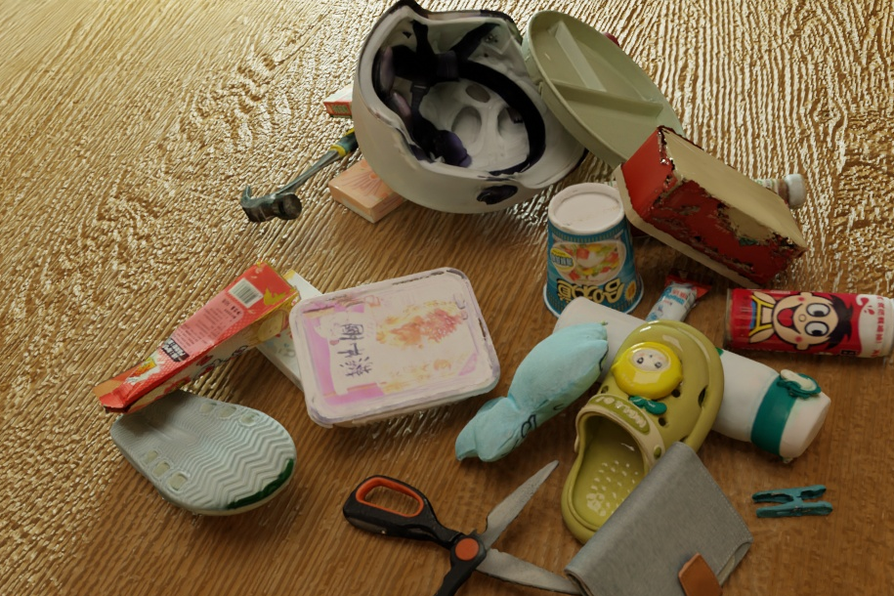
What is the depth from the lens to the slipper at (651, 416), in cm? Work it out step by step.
Edges: (701, 332), (572, 535)
Physical span across the view ≈ 18.4 cm
Span in the image = √((701 - 572)² + (535 - 332)²) = 241 px
Focal length ≈ 900 px
Depth = focal length × physical span / span in the image = 900 × 18.4 / 241 = 68.7 cm
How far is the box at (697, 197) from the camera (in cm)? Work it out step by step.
Edges: (626, 160), (791, 262)
Physical span across the view ≈ 17.4 cm
Span in the image = √((791 - 626)² + (262 - 160)²) = 194 px
Depth = focal length × physical span / span in the image = 900 × 17.4 / 194 = 80.7 cm
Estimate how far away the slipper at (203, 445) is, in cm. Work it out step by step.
Edges: (110, 430), (292, 475)
Physical span across the view ≈ 16.9 cm
Span in the image = √((292 - 110)² + (475 - 430)²) = 187 px
Depth = focal length × physical span / span in the image = 900 × 16.9 / 187 = 81.3 cm
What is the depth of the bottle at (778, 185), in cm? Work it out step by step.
Edges: (606, 184), (803, 178)
Physical span across the view ≈ 19.7 cm
Span in the image = √((803 - 606)² + (184 - 178)²) = 197 px
Depth = focal length × physical span / span in the image = 900 × 19.7 / 197 = 90.0 cm
